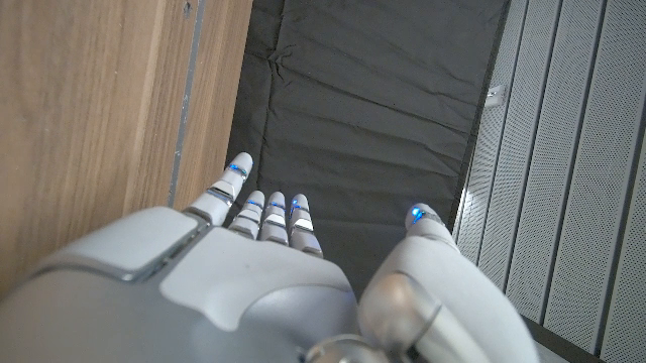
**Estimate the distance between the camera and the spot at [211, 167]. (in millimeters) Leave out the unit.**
425

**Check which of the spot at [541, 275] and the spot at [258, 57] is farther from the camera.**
spot at [541, 275]

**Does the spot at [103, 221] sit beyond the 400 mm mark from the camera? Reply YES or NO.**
NO

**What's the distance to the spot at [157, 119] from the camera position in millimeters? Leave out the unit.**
219

